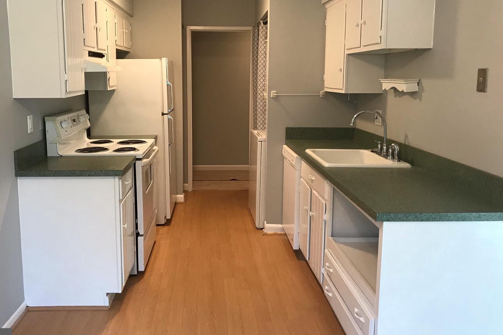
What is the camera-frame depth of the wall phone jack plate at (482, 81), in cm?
226.4
